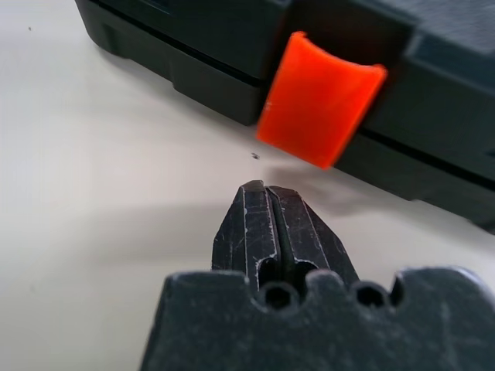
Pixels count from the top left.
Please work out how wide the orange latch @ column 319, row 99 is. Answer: About 1.2 inches.
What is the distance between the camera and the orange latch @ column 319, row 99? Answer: That's 3.8 inches.
